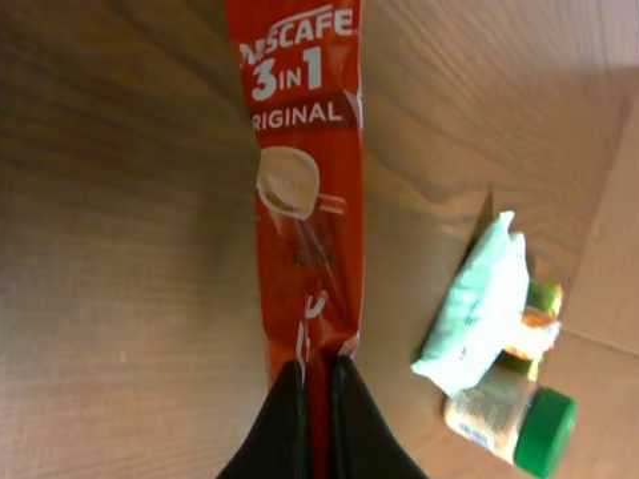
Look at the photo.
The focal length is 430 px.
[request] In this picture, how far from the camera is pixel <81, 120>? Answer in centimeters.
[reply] 11.2 centimeters.
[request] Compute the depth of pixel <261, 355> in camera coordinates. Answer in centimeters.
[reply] 18.6 centimeters.
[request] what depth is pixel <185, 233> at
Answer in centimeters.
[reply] 14.4 centimeters.
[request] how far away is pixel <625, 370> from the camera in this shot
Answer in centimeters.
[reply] 59.5 centimeters.
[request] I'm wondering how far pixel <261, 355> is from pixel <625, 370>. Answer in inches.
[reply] 24.3 inches.
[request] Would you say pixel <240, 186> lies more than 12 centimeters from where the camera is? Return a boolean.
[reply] True
